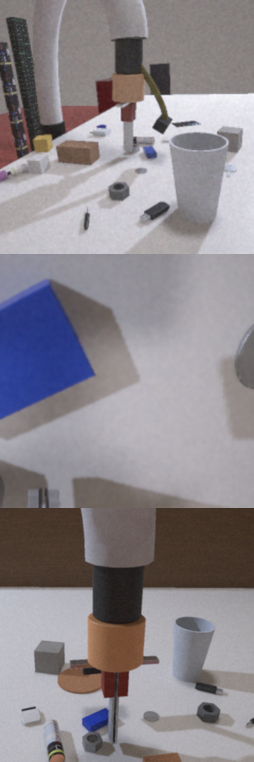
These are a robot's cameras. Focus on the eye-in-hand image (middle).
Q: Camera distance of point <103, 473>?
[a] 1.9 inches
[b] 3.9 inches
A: b
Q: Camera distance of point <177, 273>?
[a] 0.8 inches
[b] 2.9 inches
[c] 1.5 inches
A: b
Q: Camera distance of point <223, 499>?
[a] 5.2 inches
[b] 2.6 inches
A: a
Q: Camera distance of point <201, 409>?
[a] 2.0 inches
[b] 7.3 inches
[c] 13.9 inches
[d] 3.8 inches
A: d
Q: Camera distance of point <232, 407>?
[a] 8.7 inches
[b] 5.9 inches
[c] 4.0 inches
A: c
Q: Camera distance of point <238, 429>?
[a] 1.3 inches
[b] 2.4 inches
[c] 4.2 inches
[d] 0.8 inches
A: c
